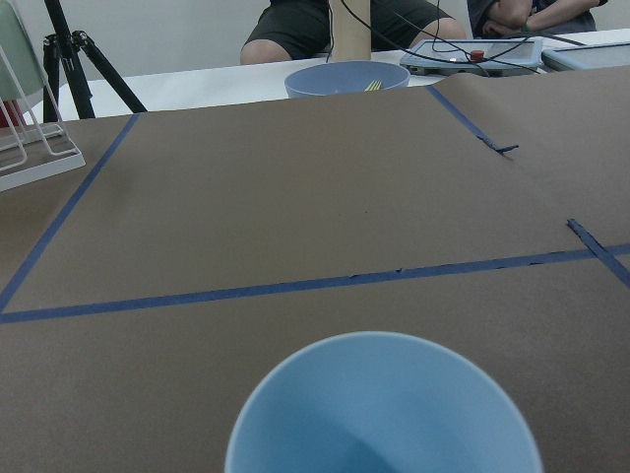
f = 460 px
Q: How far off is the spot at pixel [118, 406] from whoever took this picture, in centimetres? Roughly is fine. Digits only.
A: 23
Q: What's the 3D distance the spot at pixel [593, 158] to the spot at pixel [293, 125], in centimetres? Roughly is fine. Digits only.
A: 31
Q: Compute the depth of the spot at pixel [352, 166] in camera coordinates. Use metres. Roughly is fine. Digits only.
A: 0.44
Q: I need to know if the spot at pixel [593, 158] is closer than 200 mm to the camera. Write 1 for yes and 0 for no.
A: 0
